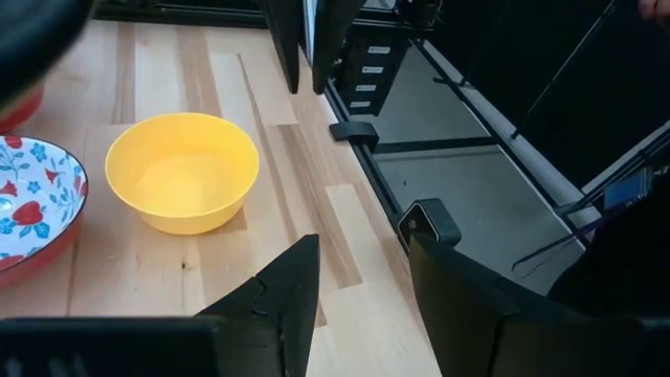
Relative to my fingertips, how far to the side is the yellow mini bowl at (182, 160)? 16.4 centimetres to the left.
Relative to my fingertips, how far to the side is the floral bowl at (43, 174)? 23.9 centimetres to the left.
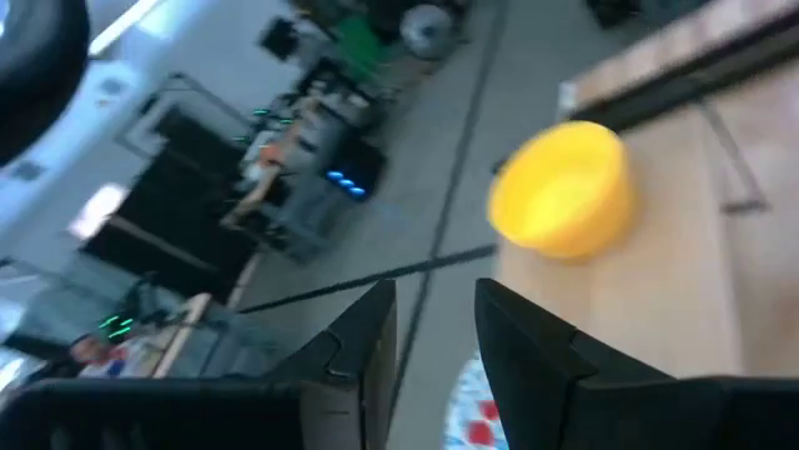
Relative to my fingertips, how far to the side is the yellow mini bowl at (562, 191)? 13.8 centimetres to the right.
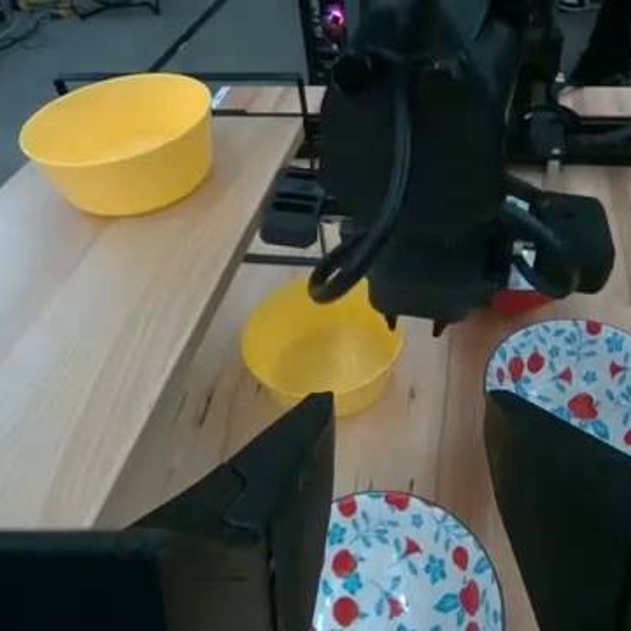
Relative to my fingertips, how far to the side is the yellow mini bowl at (318, 347)? 4.8 centimetres to the left.
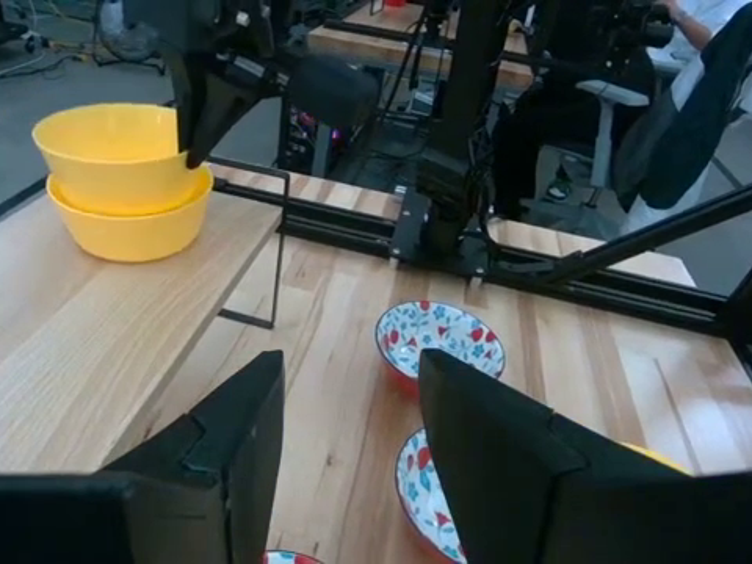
Relative to my fingertips, how far to the side is the yellow bowl at (107, 143)? 17.2 centimetres to the left.
